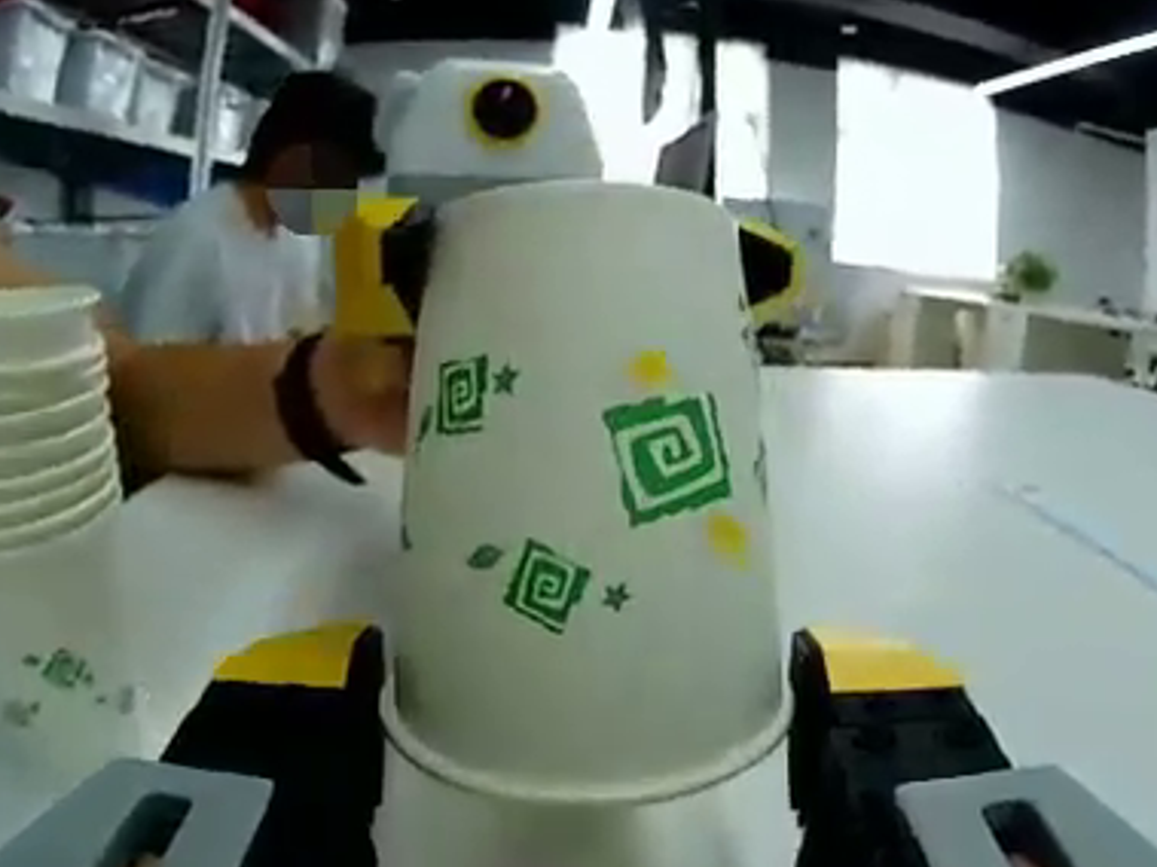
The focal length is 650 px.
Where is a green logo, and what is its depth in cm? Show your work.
Position in the image: (670, 447)
Endpoints: (656, 399), (683, 512)
Size in the image = √((683 − 656)² + (512 − 399)²) = 116 px
True size ≈ 1.5 cm
Distance from the camera = focal length × true size ÷ size in the image = 650 × 1.5 ÷ 116 = 8.4 cm
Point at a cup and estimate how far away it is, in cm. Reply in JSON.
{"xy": [587, 624], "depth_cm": 7.7}
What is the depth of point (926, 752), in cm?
6.1
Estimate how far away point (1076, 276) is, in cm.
476.6
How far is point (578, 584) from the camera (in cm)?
7.8
